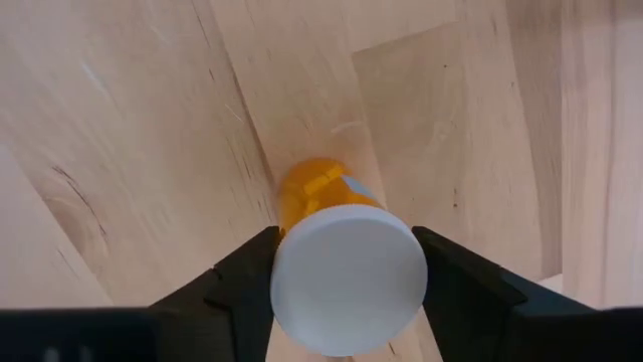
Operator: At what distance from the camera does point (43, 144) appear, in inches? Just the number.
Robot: 5.0
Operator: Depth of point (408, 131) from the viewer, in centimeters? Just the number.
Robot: 14.8
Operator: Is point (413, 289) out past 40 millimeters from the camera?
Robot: yes
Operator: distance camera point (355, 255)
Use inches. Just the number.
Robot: 3.3
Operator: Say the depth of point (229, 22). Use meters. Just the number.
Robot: 0.122
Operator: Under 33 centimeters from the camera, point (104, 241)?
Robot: yes
